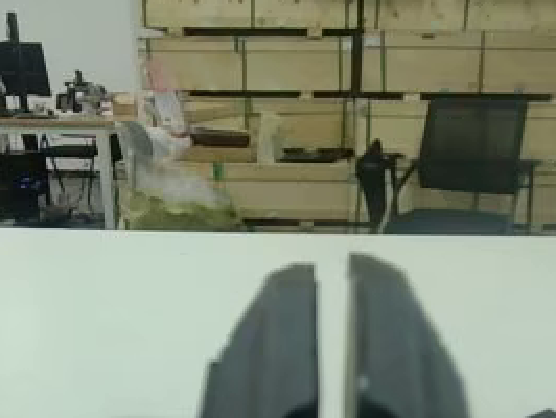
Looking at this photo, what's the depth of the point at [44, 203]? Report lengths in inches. ~149.4 inches
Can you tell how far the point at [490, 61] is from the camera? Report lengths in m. ~2.754 metres
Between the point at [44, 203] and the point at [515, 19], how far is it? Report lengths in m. ~2.712 metres
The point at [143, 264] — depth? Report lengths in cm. ~64.4 centimetres
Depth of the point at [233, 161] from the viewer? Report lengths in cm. ~289.6 centimetres
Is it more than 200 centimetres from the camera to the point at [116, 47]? Yes
